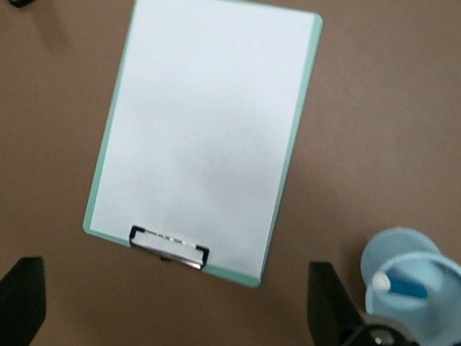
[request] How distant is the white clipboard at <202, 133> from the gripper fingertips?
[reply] about 35.3 centimetres
